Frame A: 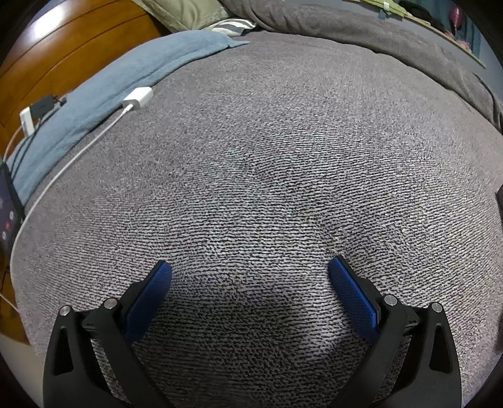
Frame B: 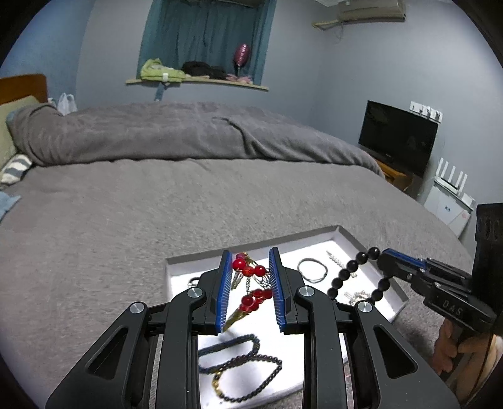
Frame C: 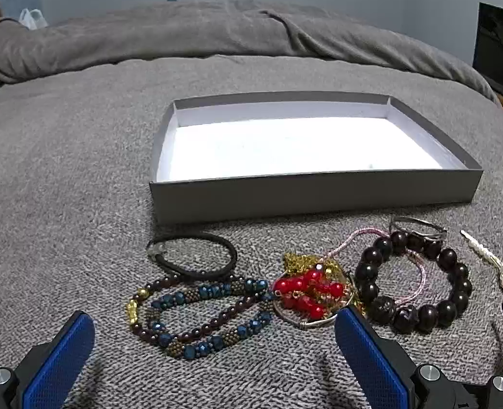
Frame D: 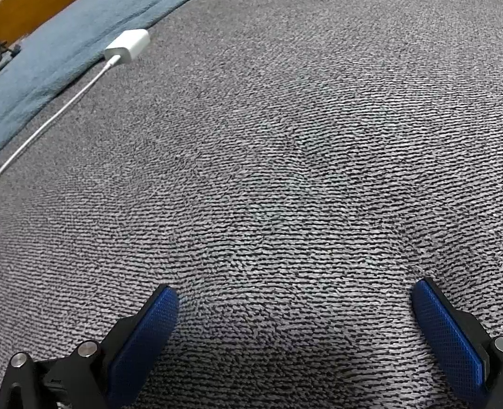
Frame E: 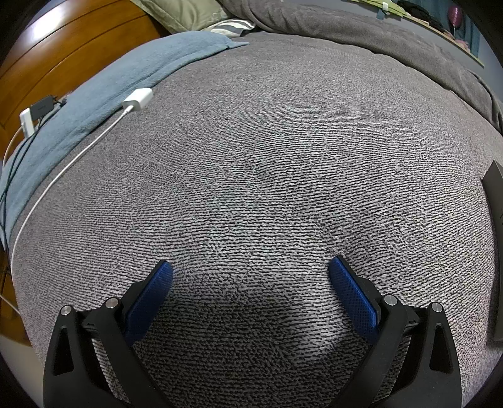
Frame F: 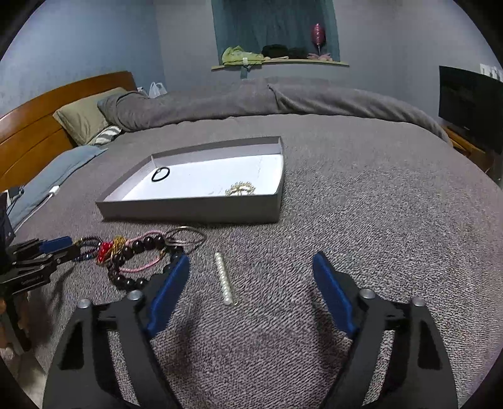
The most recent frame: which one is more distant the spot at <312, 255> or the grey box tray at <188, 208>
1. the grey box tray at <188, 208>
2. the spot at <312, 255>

1. the grey box tray at <188, 208>

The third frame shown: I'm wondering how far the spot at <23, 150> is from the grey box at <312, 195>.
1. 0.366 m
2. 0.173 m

1. 0.366 m

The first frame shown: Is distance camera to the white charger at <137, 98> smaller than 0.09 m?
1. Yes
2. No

2. No

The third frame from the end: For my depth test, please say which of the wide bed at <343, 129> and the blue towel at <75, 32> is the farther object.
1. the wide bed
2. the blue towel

2. the blue towel

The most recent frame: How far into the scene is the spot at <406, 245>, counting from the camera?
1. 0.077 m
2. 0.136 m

2. 0.136 m

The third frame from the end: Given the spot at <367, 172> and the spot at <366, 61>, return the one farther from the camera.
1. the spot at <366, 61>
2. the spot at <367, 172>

1. the spot at <366, 61>

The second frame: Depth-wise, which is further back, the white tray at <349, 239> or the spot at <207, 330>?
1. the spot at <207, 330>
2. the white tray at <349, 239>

2. the white tray at <349, 239>

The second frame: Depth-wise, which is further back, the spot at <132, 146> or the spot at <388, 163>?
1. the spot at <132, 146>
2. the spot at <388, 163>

2. the spot at <388, 163>

